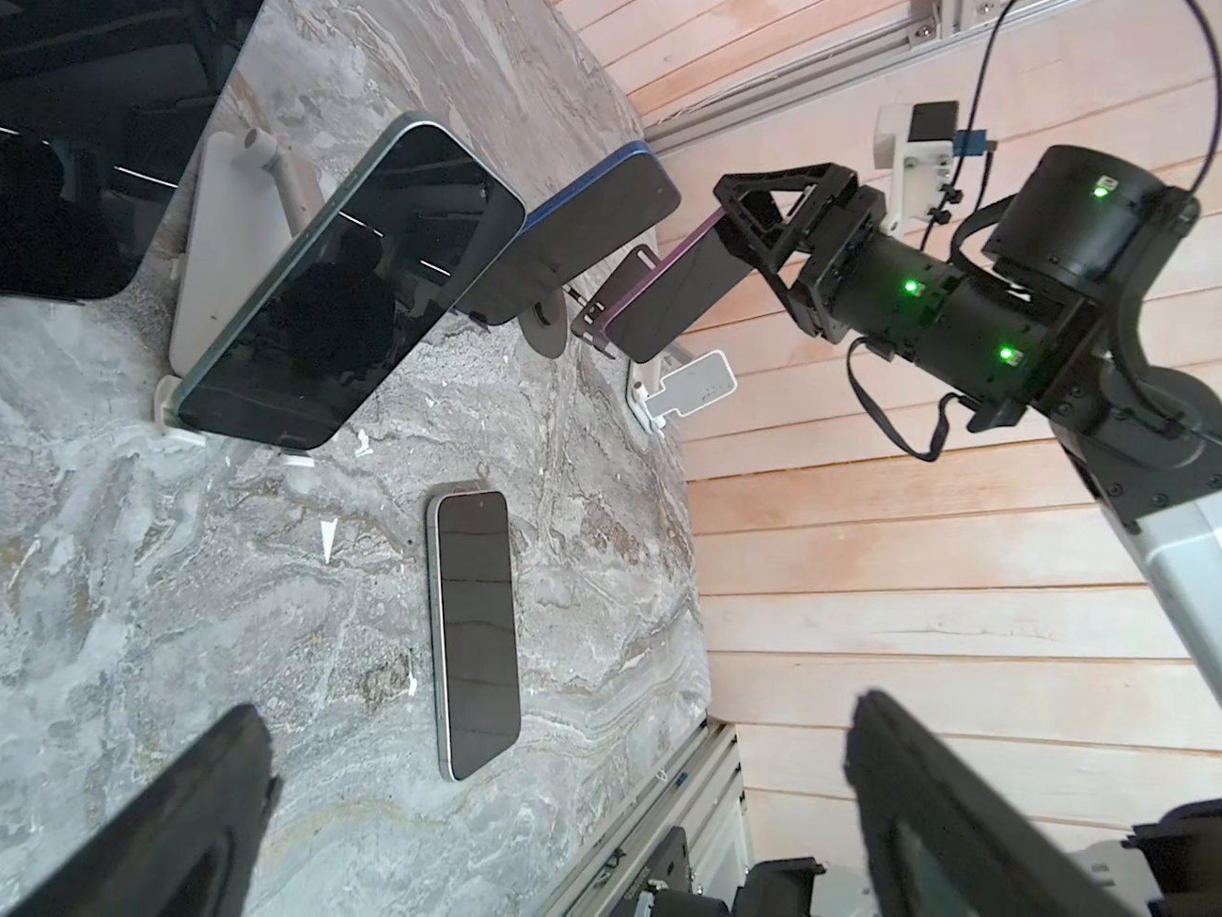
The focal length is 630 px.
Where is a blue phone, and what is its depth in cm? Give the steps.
Pixel: (617, 201)
Opposite edges: (462, 311), (662, 168)
Apparent size = √((662 − 462)² + (311 − 168)²) = 246 px
True size ≈ 14.6 cm
Distance = focal length × true size ÷ apparent size = 630 × 14.6 ÷ 246 = 37.4 cm
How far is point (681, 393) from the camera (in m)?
0.658
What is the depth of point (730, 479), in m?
0.822
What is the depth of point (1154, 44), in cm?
65.3
